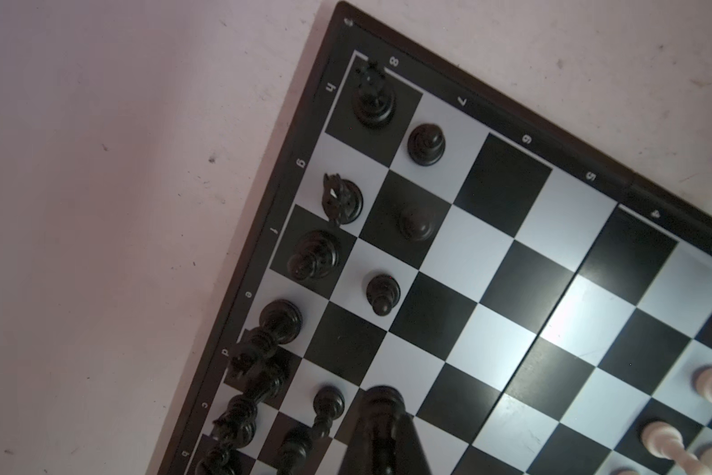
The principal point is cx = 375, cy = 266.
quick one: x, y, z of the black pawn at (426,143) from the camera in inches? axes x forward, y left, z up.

(4.6, -0.7, 1.8)

